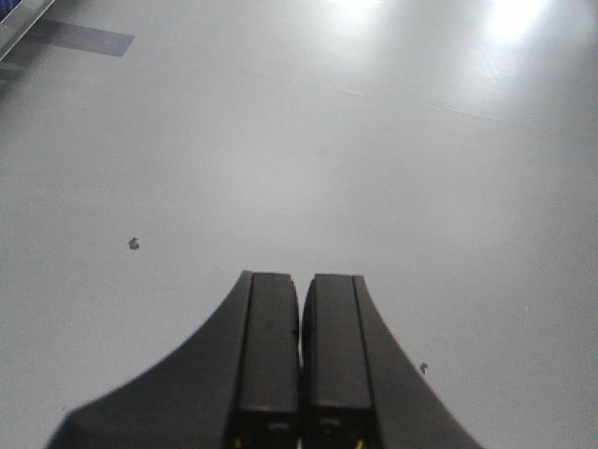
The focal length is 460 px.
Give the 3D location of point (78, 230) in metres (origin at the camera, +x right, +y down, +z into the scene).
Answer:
(-0.550, 0.070, 1.215)

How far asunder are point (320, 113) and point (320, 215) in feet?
1.310

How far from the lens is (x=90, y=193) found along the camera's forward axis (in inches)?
50.03

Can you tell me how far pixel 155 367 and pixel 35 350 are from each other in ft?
3.560

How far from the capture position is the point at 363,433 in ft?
0.231

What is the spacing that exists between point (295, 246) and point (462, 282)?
1.476 ft

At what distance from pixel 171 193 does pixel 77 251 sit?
0.926ft

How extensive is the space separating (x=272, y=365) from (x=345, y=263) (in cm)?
123.9

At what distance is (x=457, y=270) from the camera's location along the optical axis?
4.003ft

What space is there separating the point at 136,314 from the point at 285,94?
848mm

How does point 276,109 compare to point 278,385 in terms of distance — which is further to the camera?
point 276,109

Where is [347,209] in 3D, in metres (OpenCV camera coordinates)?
(0.172, 0.015, 1.345)

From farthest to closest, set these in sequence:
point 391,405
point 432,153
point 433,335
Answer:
point 432,153 > point 433,335 > point 391,405

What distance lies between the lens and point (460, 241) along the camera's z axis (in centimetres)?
128.1

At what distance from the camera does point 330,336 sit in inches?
3.51

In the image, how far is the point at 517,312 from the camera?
113.7cm

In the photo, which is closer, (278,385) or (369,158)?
(278,385)

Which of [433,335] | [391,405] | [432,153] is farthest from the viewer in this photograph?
[432,153]

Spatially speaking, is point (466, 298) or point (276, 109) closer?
point (466, 298)

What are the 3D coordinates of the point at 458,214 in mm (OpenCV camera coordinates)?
(488, 31, 1329)

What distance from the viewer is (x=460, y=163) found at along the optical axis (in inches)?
57.21

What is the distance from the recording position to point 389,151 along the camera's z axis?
147.9 centimetres

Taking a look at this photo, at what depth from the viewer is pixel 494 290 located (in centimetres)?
117.5
